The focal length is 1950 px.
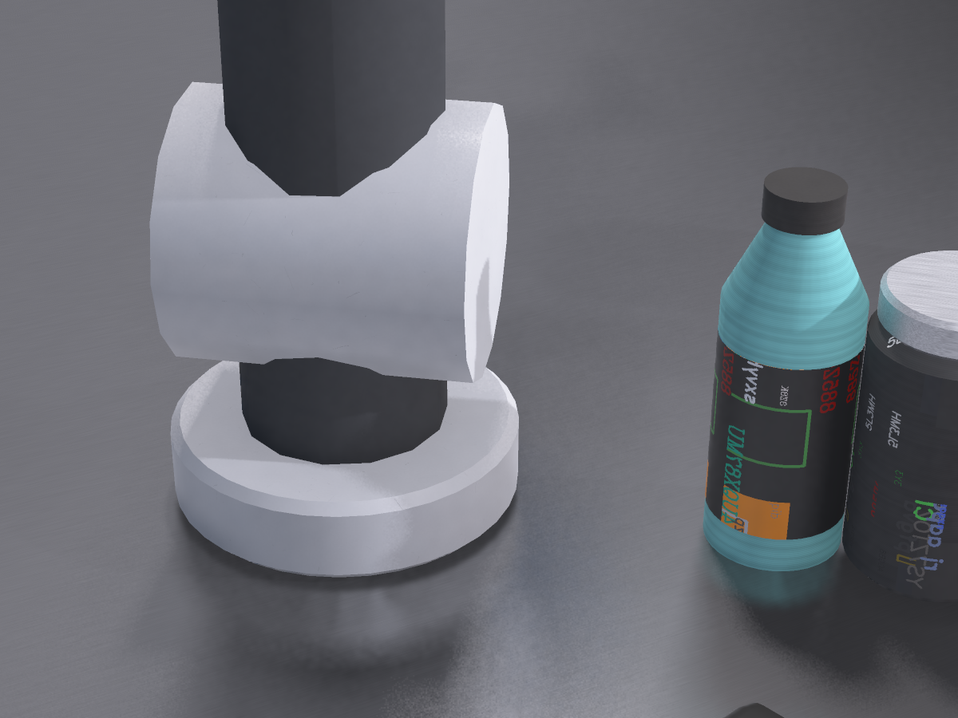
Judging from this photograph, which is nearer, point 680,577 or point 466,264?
point 466,264

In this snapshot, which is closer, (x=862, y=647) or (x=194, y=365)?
(x=862, y=647)

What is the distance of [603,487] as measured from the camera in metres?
0.804

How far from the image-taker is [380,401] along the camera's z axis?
2.439ft

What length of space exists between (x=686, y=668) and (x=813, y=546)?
82 mm

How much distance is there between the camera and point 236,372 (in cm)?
81.3

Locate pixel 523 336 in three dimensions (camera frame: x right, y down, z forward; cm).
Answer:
(2.1, -1.1, 91.2)

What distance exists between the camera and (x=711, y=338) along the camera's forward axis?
0.911 meters

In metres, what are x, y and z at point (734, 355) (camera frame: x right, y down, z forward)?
(0.094, -0.001, 0.719)

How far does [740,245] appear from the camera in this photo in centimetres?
99.4

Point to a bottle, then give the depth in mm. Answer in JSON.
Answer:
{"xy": [786, 381], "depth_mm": 711}

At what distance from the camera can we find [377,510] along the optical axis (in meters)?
0.732

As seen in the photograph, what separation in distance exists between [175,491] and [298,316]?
0.128 metres

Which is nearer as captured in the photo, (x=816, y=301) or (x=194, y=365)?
(x=816, y=301)

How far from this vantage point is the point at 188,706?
0.684m

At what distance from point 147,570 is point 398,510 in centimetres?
10.3

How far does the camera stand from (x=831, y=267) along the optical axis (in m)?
0.701

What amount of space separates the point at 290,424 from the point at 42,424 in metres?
0.149
